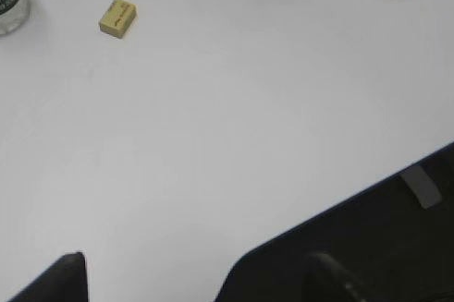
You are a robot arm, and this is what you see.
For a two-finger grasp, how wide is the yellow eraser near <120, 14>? 0.023m
